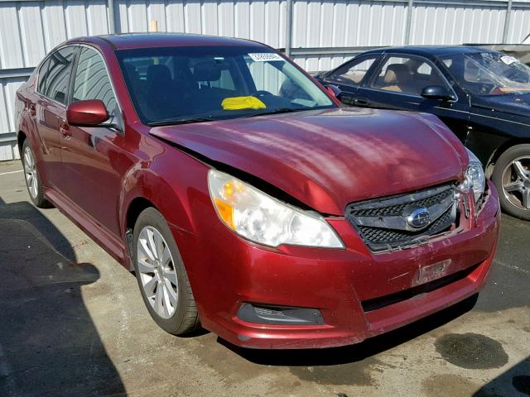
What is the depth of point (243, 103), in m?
3.766
